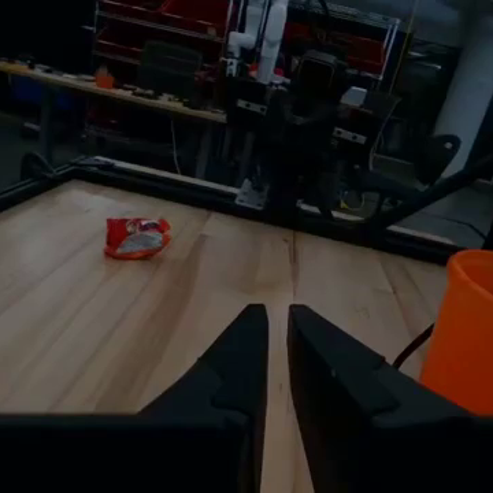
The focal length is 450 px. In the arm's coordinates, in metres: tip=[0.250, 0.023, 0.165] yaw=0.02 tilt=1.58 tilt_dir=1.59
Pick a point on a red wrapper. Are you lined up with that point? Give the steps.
Red wrapper: pixel (138, 237)
Going straight down, the gripper lands: below the image
Offset right in the image ≈ -0.108 m
Offset up in the image ≈ 0.406 m
Image right, in the arm's axes = (cos(yaw), sin(yaw)) = (cos(0.02), sin(0.02)) = (1.000, 0.020)
Image up, in the arm's axes = (-sin(yaw), cos(yaw)) = (-0.020, 1.000)
Move = offset right × image right + offset up × image up = -0.108 × (1.000, 0.020) + 0.406 × (-0.020, 1.000) = (-0.116, 0.404) m
Target = tip + move = (0.250, 0.023) + (-0.116, 0.404) = (0.134, 0.427) m
Length of the move = √((-0.116)² + 0.404²) = 0.420 m
Lined up (within 0.02 m)? 0.420 ≥ 0.02, so no
